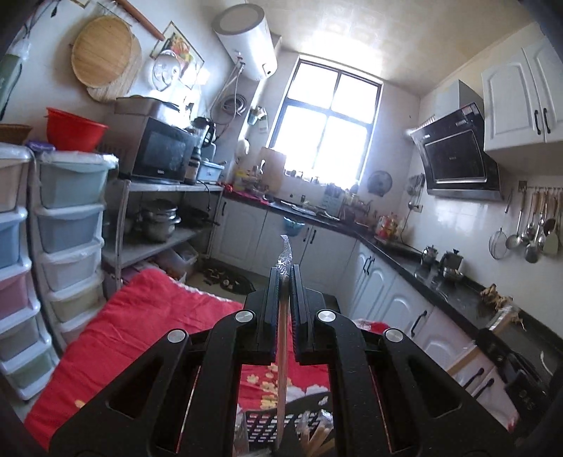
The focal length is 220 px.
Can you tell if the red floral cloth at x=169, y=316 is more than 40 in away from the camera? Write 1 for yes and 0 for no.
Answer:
0
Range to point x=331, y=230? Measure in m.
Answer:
About 1.832 m
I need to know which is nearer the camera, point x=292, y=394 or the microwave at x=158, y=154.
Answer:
Point x=292, y=394
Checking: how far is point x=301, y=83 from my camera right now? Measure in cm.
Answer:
About 231.0 cm
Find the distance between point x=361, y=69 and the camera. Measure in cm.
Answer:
About 209.9 cm
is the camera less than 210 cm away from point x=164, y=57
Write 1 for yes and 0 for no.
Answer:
1
